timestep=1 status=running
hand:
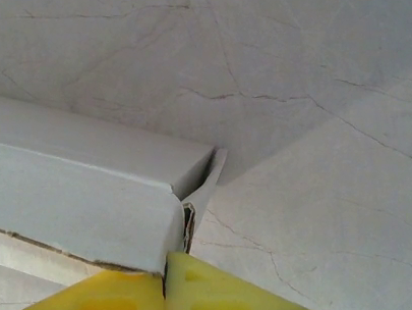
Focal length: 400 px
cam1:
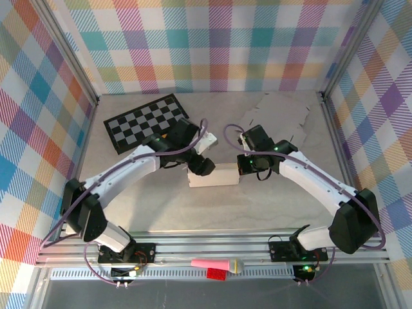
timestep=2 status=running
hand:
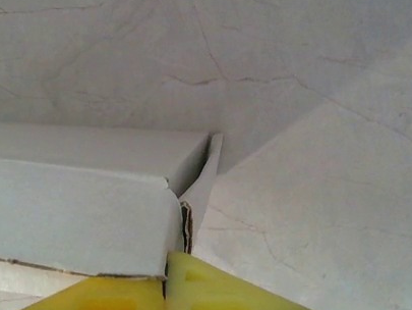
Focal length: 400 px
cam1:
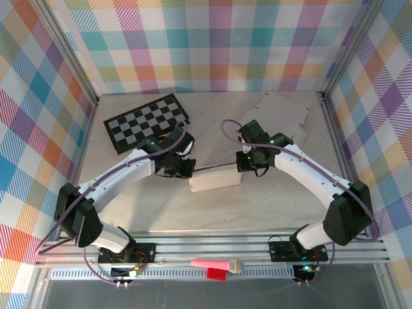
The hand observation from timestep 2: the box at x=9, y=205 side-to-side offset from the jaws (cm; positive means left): +3.5
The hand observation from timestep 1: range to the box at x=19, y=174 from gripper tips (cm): 4.3
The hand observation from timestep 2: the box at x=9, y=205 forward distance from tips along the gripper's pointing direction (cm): 0.6
